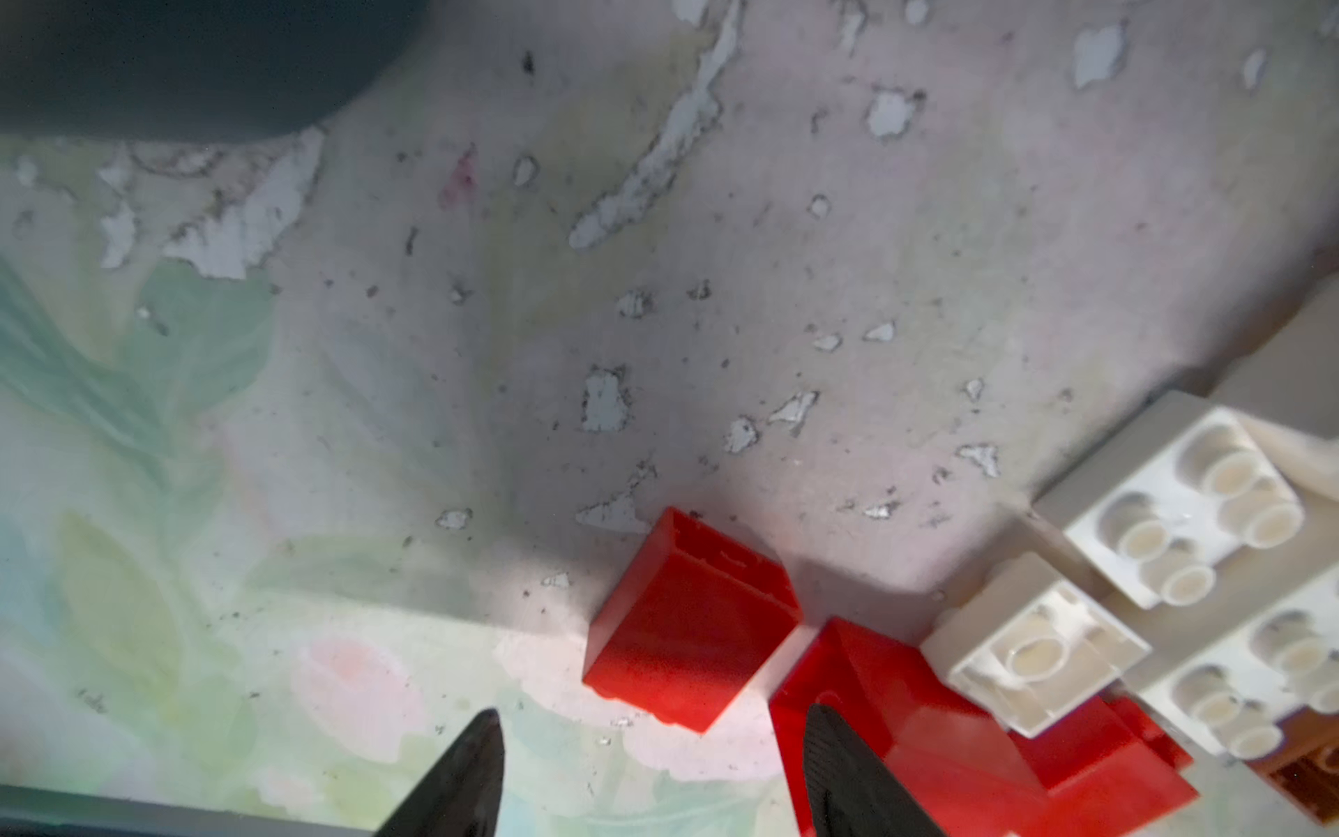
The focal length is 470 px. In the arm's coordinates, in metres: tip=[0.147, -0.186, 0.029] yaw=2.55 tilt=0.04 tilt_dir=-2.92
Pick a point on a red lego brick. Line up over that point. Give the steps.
Red lego brick: at (699, 612)
Spot straight below the gripper: (646, 697)
Gap right in the picture: about 0.011 m
Gap up in the picture: about 0.022 m
Picture right, in the arm's axes = (cos(yaw), sin(yaw)) = (cos(2.55), sin(2.55)) = (-0.830, 0.558)
Picture up, in the arm's axes = (-sin(yaw), cos(yaw)) = (-0.558, -0.830)
Move = gap right * picture right + gap up * picture up = 0.011 * (-0.830, 0.558) + 0.022 * (-0.558, -0.830) = (-0.021, -0.012) m
Target = tip + move = (0.147, -0.186) + (-0.021, -0.012) = (0.126, -0.198) m
Length of the move = sqrt((-0.021)^2 + (-0.012)^2) = 0.024 m
Lined up to begin with (within 0.02 m)? 0.024 >= 0.02, so no
